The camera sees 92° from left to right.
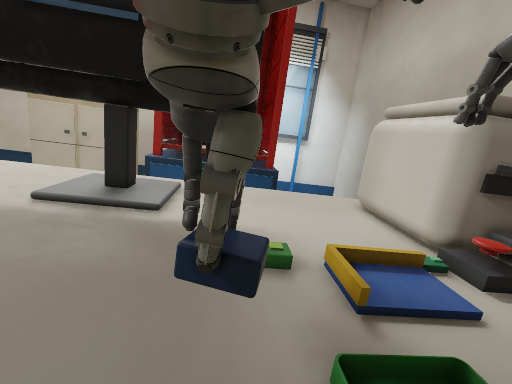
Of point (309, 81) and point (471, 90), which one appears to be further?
point (309, 81)

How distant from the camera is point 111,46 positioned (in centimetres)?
55.2

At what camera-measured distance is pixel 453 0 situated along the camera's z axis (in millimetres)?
2422

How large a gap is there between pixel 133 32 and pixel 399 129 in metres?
0.72

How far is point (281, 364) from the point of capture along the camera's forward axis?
0.23 meters

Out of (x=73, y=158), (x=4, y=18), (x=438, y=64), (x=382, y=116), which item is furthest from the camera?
(x=382, y=116)

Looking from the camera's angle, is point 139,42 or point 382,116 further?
point 382,116

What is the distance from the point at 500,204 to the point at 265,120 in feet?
8.30

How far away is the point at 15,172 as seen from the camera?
29.22 inches

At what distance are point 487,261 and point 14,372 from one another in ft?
2.26

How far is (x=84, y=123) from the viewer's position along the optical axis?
2771 mm

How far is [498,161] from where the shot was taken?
0.51 metres

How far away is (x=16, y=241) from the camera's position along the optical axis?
37.9 cm

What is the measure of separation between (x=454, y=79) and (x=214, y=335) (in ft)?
9.98

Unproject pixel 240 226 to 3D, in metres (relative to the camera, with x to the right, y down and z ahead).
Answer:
(-0.035, 0.078, 0.560)

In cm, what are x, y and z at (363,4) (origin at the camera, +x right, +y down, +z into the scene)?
(169.4, -295.5, 391.5)

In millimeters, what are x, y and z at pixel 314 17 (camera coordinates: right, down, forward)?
(930, -2775, 3949)

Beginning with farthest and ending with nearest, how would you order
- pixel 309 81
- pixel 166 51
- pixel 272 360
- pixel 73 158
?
pixel 309 81, pixel 73 158, pixel 272 360, pixel 166 51

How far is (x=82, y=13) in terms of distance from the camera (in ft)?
1.75

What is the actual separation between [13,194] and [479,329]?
894 mm

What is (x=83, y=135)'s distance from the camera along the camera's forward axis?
9.136ft

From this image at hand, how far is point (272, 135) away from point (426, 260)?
184.7 cm
